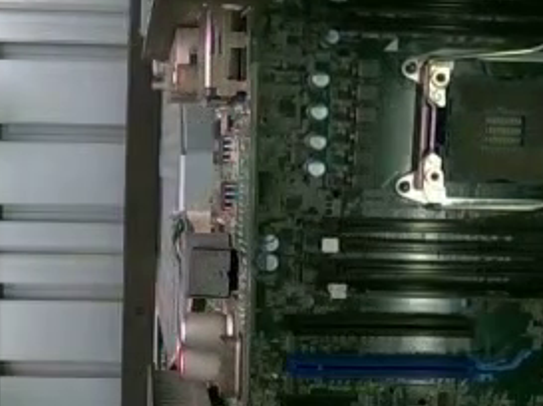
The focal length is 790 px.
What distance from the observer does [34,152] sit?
0.38 m

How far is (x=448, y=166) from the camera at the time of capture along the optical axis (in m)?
0.39

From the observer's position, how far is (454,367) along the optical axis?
39.8 centimetres

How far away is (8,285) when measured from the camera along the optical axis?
38.1cm

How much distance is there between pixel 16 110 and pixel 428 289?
0.22 metres

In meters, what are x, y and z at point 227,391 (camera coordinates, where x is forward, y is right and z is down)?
(0.136, -0.008, 0.033)

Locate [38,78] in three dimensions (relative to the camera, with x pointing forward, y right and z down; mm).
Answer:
(379, -115, -61)

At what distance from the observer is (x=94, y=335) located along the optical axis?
0.39m

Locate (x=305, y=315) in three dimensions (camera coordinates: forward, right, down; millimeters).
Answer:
(385, 16, 55)

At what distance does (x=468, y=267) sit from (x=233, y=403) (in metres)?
0.28

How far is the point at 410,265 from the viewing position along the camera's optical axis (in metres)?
0.39

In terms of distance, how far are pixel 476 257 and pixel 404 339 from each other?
0.173 ft

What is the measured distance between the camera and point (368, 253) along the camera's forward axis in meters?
0.39

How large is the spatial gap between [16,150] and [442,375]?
0.24 metres

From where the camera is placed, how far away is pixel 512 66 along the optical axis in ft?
1.30

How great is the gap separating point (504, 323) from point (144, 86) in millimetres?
211

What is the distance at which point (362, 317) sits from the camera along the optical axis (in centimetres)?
39.0

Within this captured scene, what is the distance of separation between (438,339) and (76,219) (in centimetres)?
18.9
